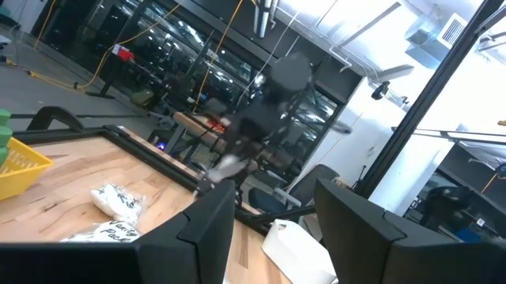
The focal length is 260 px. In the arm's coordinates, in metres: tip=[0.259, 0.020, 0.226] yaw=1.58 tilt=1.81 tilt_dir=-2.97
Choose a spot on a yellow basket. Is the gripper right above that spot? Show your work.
Yellow basket: pixel (13, 180)
Going straight down, the gripper lands: below the image
Error right in the image ≈ -0.243 m
Error up in the image ≈ 0.206 m
Image right, in the arm's axes = (cos(yaw), sin(yaw)) = (cos(1.58), sin(1.58)) = (-0.009, 1.000)
Image up, in the arm's axes = (-sin(yaw), cos(yaw)) = (-1.000, -0.009)
Move = error right * image right + error up * image up = -0.243 * (-0.009, 1.000) + 0.206 * (-1.000, -0.009) = (-0.204, -0.245) m
Target = tip + move = (0.259, 0.020) + (-0.204, -0.245) = (0.055, -0.225) m
Distance to move = sqrt((-0.204)^2 + (-0.245)^2) = 0.319 m
Lined up (within 0.02 m)? 0.319 >= 0.02, so no
